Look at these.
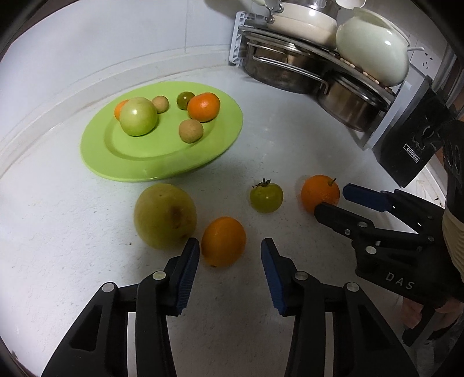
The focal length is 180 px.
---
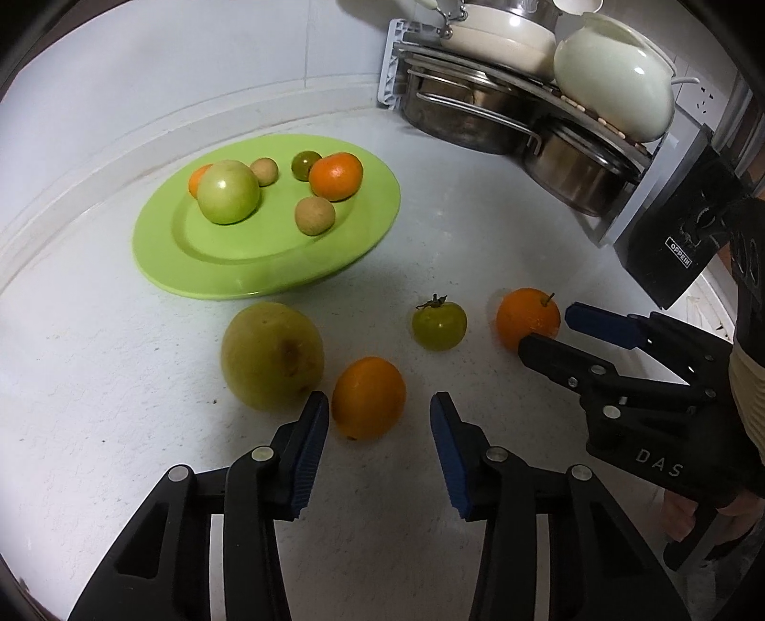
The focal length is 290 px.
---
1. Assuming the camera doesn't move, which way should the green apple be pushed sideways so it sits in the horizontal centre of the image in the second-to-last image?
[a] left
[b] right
b
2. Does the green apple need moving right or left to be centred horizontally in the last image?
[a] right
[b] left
a
